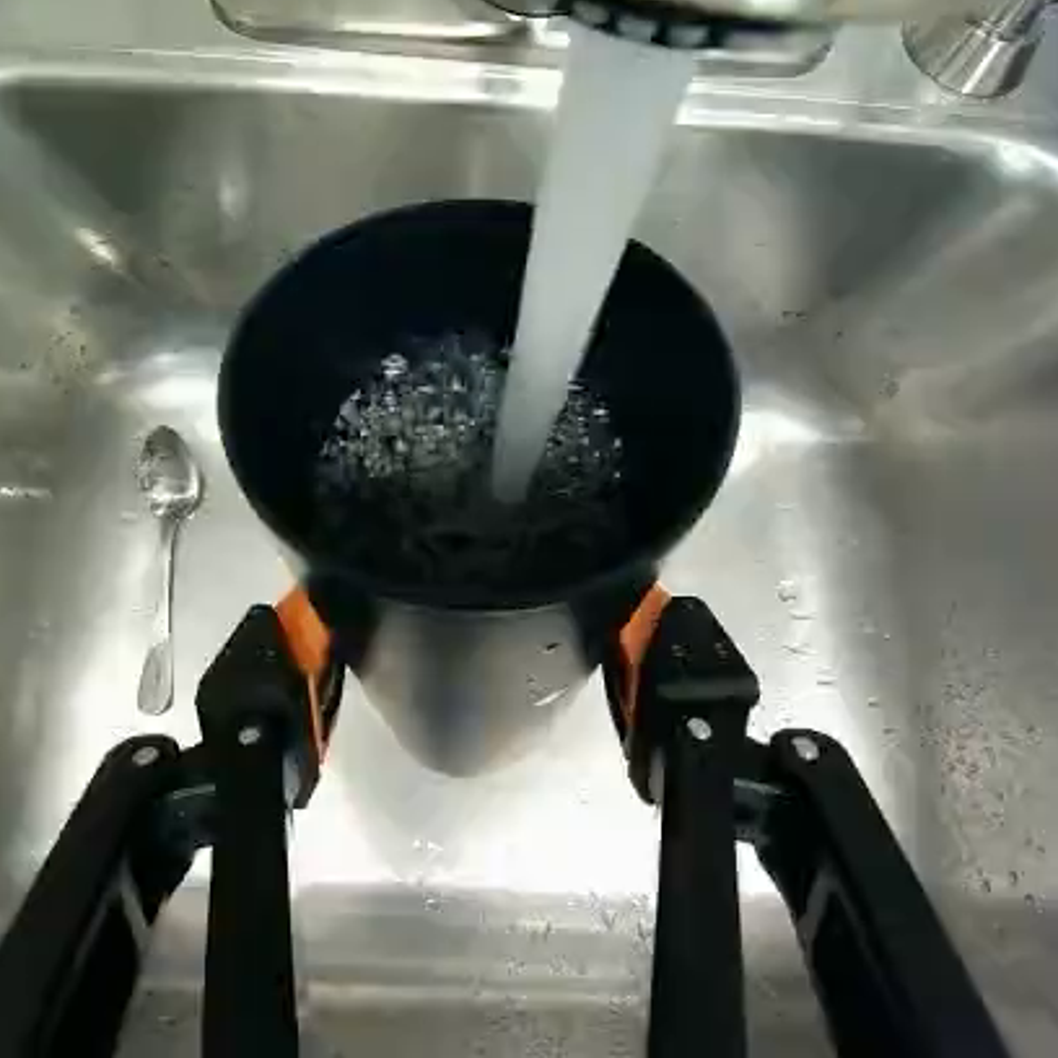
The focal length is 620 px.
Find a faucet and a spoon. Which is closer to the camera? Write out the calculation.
Faucet: at (976, 53), depth ~ 25.2 cm
Spoon: at (169, 475), depth ~ 39.1 cm
Comparison: 25.2 < 39.1
Answer: faucet
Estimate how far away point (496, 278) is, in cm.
13.0
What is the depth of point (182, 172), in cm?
28.4
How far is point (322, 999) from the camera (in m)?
0.30
